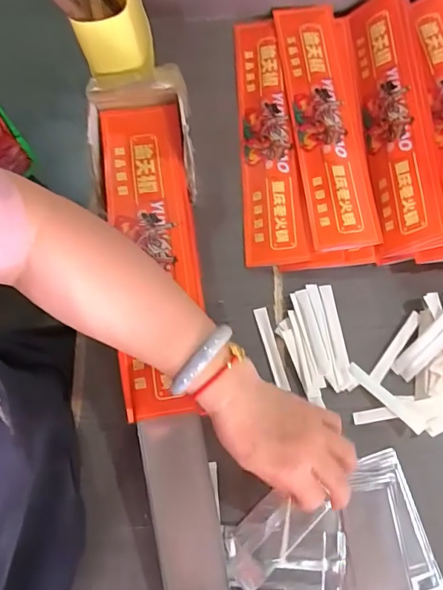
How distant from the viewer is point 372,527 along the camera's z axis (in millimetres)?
394

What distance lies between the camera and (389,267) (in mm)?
482

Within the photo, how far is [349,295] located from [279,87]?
271mm

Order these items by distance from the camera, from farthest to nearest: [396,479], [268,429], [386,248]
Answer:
1. [386,248]
2. [396,479]
3. [268,429]

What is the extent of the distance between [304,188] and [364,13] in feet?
0.827

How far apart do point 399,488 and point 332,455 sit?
0.311 ft

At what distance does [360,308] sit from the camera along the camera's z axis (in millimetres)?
471

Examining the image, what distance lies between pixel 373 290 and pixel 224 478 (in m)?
0.244

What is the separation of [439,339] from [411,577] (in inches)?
8.54

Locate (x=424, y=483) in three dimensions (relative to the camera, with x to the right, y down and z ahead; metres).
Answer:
(0.193, 0.180, 0.409)

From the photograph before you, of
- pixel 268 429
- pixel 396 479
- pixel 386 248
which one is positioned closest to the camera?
pixel 268 429

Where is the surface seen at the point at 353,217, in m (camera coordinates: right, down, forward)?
(0.144, -0.082, 0.484)

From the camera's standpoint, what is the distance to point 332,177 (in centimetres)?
50.4

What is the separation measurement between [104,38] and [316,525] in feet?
1.693

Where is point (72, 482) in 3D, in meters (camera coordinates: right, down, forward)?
(-0.117, 0.152, 0.380)

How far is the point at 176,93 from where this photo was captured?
1.661 ft

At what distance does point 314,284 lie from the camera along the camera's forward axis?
1.585ft

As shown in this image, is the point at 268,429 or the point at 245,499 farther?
the point at 245,499

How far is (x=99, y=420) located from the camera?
46.6 centimetres

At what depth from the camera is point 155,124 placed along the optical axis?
52.8cm

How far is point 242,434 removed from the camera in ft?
1.154

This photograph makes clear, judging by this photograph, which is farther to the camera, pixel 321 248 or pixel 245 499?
pixel 321 248

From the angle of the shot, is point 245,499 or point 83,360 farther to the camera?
point 83,360
